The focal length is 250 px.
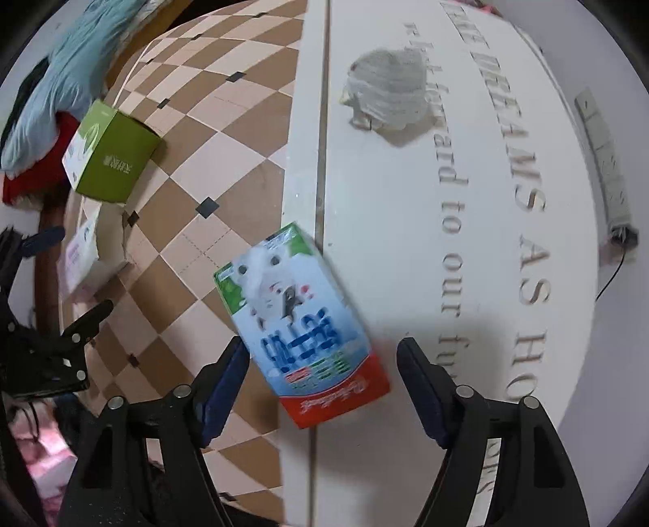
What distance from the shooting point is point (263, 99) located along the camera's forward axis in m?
0.146

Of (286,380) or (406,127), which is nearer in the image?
(286,380)

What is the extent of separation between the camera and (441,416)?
0.189ft

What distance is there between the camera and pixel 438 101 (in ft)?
0.413

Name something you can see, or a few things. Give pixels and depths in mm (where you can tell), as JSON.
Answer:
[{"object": "power strip", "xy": [604, 161]}, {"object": "bed cover", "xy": [405, 227], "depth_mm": 130}, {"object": "crumpled grey wrapper", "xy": [387, 93], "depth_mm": 104}]

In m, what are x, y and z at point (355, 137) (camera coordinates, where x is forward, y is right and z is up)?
(0.135, 0.020, 0.084)

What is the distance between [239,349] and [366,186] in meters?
0.107

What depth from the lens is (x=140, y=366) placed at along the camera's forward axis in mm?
159

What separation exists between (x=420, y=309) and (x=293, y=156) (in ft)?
0.380

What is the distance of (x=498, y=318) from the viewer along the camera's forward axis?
0.120 m

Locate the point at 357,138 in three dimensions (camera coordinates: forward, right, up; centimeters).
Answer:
(13.5, 2.1, 8.3)

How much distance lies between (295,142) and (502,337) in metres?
0.176

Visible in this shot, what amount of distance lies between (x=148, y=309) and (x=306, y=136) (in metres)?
0.169

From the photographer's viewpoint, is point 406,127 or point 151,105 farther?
point 151,105

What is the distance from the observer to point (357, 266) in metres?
0.134

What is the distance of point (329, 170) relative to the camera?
5.40 inches

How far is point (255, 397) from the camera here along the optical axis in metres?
0.142

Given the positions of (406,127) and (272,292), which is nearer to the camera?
(272,292)
